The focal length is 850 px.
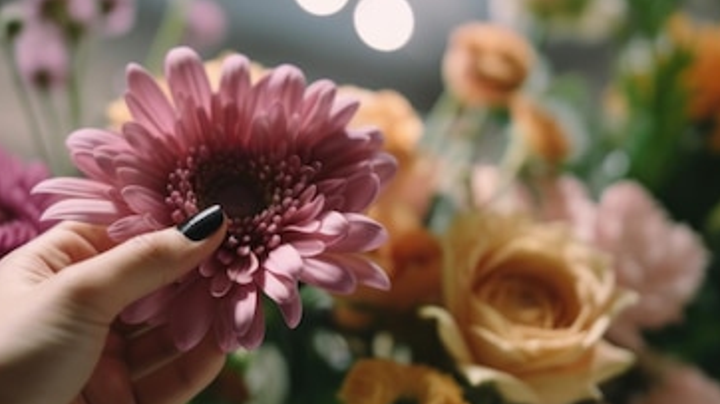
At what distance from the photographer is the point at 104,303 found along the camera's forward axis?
0.29 meters

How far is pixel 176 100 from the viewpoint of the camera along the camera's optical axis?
327 mm

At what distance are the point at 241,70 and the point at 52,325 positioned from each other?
119mm

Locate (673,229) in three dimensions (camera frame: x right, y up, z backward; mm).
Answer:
(202, -18, -561)

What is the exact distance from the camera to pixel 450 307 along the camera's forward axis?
1.38 ft

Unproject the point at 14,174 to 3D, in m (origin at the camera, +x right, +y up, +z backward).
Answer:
(-0.17, 0.01, -0.41)

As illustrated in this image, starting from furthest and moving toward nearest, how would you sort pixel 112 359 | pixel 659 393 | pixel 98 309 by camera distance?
pixel 659 393 → pixel 112 359 → pixel 98 309

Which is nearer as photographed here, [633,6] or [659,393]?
[659,393]

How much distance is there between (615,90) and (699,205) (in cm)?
14

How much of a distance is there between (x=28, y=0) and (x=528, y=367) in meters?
0.35

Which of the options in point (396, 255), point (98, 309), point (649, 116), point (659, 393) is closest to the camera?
point (98, 309)

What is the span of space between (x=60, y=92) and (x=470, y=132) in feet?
0.98

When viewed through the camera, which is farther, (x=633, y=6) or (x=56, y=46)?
(x=633, y=6)

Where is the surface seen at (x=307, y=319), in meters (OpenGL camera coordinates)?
(-0.03, -0.06, -0.46)

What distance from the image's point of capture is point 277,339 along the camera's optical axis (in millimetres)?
459

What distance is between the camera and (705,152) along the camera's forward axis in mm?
725

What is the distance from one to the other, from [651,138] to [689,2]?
0.25m

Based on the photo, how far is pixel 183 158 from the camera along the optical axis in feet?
1.08

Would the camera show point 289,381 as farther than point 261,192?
Yes

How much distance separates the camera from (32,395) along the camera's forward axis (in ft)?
0.93

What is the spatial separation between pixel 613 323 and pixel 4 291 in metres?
0.35

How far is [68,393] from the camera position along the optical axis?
30 centimetres

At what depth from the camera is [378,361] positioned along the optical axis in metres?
0.39
